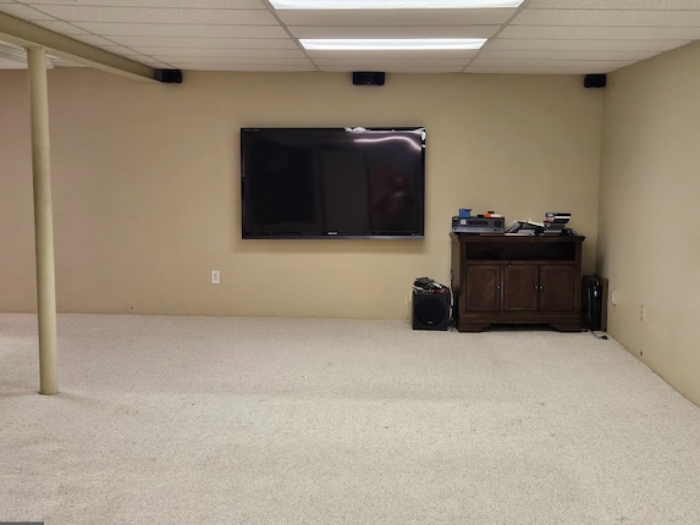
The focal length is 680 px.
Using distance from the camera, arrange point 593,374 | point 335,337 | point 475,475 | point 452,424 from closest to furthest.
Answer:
point 475,475, point 452,424, point 593,374, point 335,337

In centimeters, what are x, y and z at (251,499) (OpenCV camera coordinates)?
(-43, 104, 297)

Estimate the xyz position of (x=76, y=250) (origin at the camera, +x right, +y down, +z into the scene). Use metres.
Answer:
(-2.64, -0.11, 6.54)

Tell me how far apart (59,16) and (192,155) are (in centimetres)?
266

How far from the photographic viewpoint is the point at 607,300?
5.93 meters

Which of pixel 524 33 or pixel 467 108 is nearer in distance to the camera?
pixel 524 33

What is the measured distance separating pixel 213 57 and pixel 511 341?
3.32 metres

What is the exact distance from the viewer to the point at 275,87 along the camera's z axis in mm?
6281

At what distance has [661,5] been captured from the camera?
3.34m

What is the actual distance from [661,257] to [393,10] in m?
2.63

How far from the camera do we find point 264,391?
173 inches

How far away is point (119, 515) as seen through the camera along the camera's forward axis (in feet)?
9.31

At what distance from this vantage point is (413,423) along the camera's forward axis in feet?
12.7

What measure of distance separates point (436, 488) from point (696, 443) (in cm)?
153

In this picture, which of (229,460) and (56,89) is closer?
(229,460)

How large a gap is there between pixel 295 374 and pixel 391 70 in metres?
2.86

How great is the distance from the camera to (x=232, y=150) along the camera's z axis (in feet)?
20.9

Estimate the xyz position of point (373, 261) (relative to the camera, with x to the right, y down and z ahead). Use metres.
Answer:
(0.22, -0.01, 6.43)

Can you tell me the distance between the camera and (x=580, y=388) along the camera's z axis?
4.48m

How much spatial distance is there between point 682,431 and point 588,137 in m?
3.22

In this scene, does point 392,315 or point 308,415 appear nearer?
point 308,415

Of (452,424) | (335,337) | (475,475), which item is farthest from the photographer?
(335,337)

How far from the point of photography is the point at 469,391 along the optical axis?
4.43 metres
